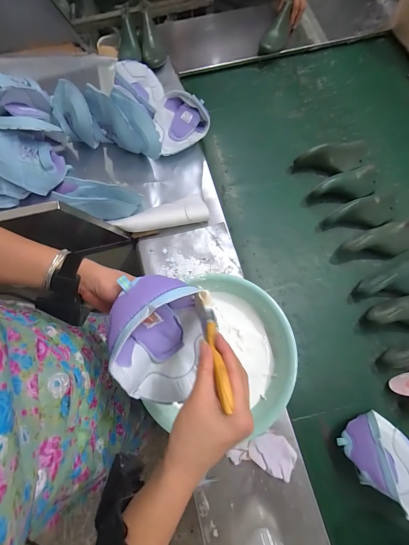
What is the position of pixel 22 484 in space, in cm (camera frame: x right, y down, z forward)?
(-13.3, 15.5, 18.9)

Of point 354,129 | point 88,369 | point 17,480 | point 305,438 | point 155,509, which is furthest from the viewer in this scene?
point 354,129

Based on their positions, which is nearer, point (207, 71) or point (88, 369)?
point (88, 369)

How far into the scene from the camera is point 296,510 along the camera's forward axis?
533mm

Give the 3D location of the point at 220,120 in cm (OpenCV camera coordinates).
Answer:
(5.0, -48.3, 82.0)

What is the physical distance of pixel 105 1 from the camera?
114.4 centimetres

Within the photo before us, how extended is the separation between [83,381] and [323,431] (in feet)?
1.73

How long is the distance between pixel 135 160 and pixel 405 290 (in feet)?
2.62

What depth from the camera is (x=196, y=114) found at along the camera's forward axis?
733 millimetres

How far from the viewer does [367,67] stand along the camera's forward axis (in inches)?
35.53

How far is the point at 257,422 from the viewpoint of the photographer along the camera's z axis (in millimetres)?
487

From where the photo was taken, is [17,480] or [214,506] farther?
[214,506]

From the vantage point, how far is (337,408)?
59.3cm

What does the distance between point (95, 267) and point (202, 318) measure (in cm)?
17.0

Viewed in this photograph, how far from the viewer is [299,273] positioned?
0.68 metres

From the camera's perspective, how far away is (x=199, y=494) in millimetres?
530

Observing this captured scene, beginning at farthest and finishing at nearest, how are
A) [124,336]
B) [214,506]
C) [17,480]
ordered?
[214,506] → [124,336] → [17,480]

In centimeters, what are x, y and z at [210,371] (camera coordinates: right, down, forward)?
(0.7, 10.5, 27.5)

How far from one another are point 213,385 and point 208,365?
0.070ft

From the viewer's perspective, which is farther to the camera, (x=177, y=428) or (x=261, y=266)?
(x=261, y=266)

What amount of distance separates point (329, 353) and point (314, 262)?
9.14 inches

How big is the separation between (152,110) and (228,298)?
0.58 metres

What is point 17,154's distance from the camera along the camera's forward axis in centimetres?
61.6
